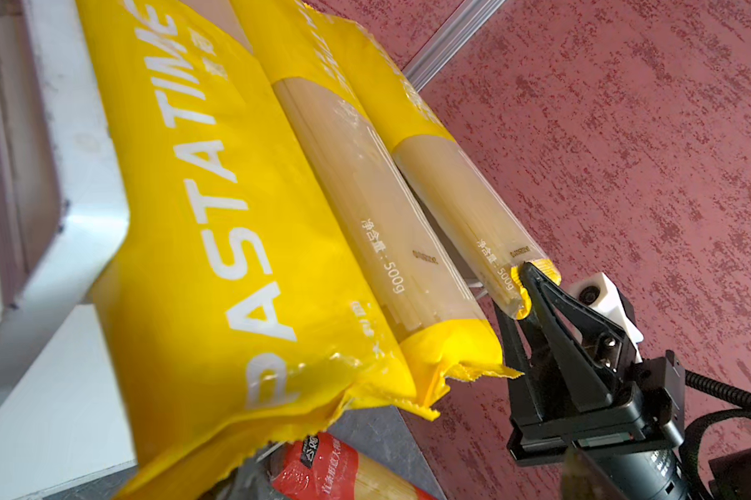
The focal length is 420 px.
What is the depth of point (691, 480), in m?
0.240
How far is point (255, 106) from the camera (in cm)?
15.3
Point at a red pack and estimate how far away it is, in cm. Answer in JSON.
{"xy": [344, 485], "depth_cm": 49.6}
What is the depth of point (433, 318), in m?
0.157
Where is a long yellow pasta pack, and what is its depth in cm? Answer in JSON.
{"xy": [485, 231], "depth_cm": 25.6}
